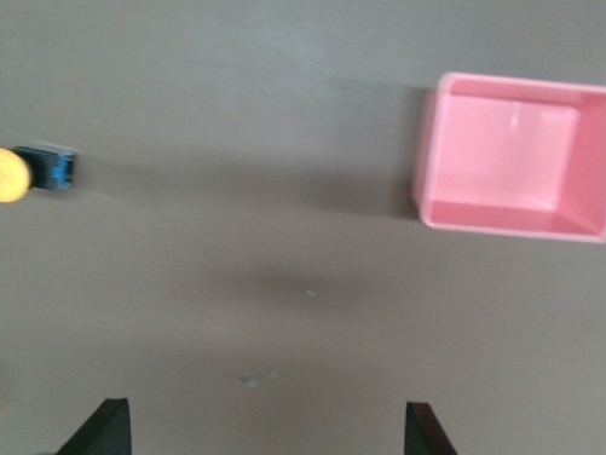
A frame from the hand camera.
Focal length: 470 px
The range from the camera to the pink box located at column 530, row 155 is 0.404 metres.
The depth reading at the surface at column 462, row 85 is 0.350 metres.
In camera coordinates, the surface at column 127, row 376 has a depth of 0.451 metres.
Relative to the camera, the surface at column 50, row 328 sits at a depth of 0.438 metres.
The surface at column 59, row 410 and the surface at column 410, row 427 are 0.441 metres apart.
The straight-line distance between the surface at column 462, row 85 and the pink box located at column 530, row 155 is 0.104 metres.
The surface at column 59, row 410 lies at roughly 0.459 metres from the camera.
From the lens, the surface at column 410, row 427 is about 0.138 metres away.
